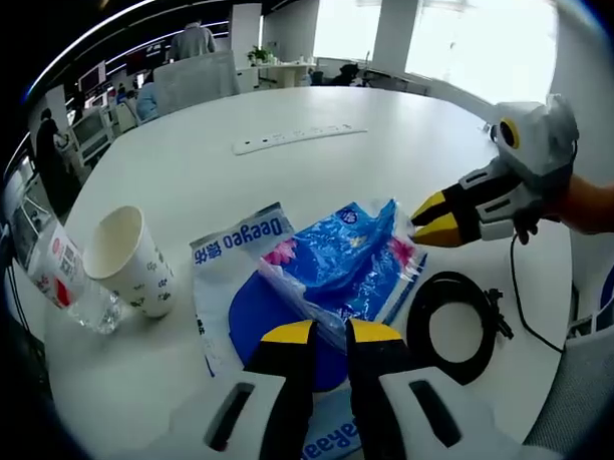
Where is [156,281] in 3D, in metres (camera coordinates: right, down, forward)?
(-0.117, 0.038, 0.129)

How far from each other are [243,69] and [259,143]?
2.801 m

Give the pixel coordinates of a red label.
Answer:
(68, 278)

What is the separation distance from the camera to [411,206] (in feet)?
0.842

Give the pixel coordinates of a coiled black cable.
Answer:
(454, 326)

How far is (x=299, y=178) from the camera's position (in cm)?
28.9

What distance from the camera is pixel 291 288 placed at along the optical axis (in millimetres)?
143

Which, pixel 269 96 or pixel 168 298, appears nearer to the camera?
pixel 168 298

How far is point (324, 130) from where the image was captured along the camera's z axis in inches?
16.44

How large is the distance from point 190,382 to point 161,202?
0.241 m

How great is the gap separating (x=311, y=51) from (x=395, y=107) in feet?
12.828

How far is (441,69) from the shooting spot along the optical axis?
4.977ft

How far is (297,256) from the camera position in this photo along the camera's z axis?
0.163 m

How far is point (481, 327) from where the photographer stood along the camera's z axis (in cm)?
13.9

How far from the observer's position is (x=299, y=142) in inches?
14.58

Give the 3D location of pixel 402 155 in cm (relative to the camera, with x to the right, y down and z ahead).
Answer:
(18.1, -14.4, 36.0)

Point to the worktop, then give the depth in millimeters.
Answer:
(284, 185), 277 millimeters

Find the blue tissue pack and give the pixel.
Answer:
(344, 266)

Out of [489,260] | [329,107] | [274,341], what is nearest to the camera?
[274,341]

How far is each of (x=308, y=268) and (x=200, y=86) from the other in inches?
44.52

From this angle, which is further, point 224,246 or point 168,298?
point 224,246
